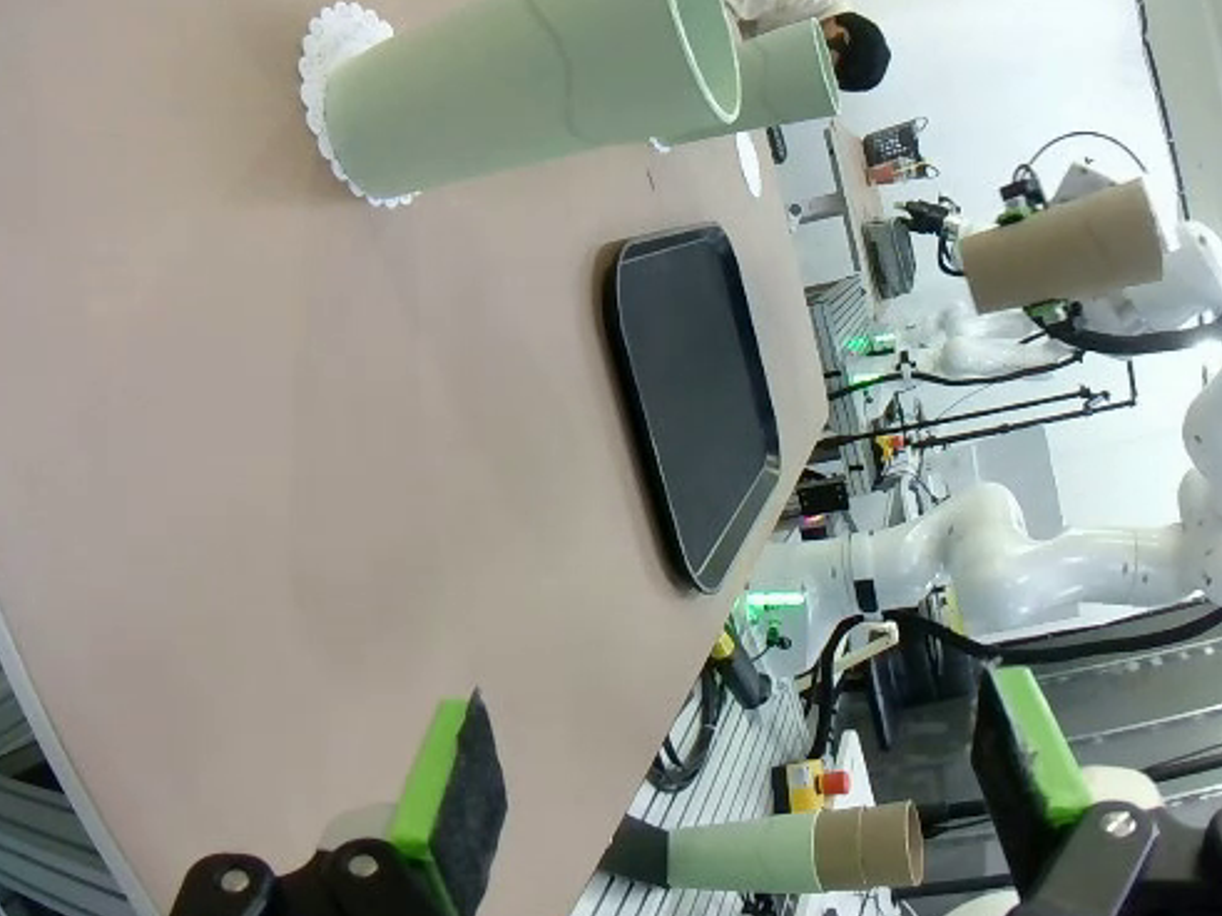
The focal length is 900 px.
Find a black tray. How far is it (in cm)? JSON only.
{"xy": [678, 319], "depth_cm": 75.2}
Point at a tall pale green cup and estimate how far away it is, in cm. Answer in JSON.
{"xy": [611, 51], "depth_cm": 28.7}
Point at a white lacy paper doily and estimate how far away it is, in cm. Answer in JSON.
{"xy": [347, 28], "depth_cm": 35.4}
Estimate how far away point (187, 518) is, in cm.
23.4
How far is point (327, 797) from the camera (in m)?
0.260
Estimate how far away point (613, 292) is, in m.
0.606
